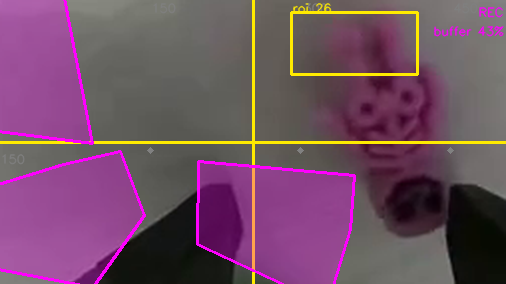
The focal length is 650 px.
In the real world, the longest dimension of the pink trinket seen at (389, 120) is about 3.5 centimeters.
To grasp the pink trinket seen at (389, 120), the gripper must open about 1.7 centimeters.
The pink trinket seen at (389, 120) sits 9.9 centimeters from the camera.
